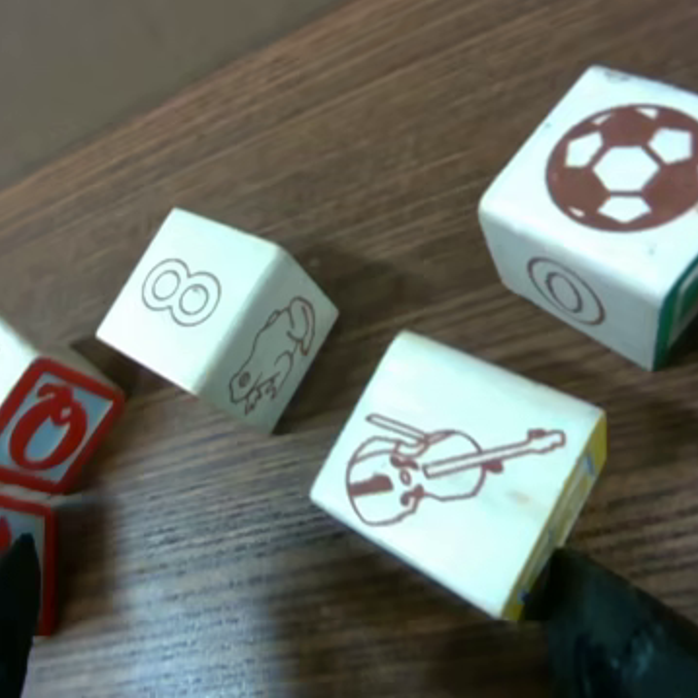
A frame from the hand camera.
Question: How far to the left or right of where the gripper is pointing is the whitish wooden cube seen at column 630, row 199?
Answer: Right 48mm

